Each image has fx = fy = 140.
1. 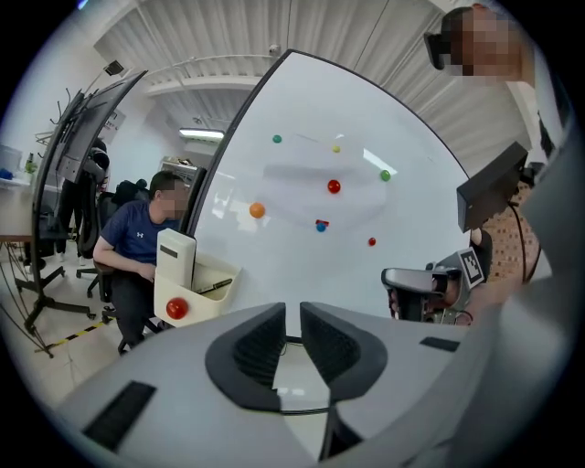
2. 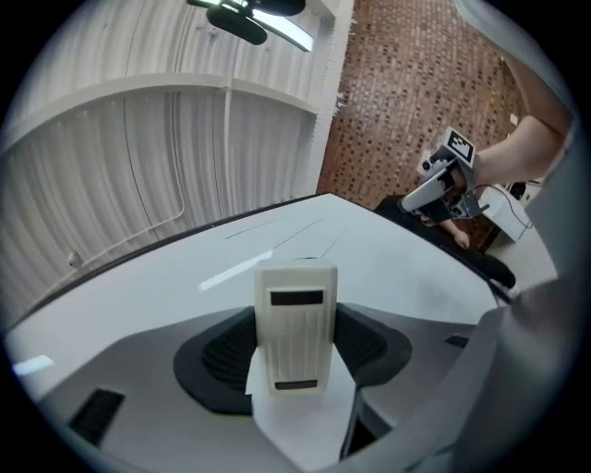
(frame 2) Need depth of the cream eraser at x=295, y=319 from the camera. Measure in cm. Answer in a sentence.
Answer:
The cream eraser at x=295, y=319 sits about 9.6cm away.
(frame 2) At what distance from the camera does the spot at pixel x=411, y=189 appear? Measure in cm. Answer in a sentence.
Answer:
It's 137.2cm away.
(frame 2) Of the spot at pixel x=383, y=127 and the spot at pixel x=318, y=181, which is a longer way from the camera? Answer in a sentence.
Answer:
The more distant is the spot at pixel x=318, y=181.
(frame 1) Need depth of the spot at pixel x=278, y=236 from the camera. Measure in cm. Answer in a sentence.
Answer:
Its depth is about 29.8cm.
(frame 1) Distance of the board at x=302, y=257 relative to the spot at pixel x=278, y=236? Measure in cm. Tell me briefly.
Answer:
Approximately 7.0cm.
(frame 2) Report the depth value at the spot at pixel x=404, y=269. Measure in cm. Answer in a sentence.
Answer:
The spot at pixel x=404, y=269 sits about 30.0cm away.
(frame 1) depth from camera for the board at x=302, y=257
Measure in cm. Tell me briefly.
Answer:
Approximately 30.1cm.
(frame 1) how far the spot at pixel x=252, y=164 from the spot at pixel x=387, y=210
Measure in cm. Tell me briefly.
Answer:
~35.6cm
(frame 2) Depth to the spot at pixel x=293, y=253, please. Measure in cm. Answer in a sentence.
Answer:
The spot at pixel x=293, y=253 sits about 27.6cm away.
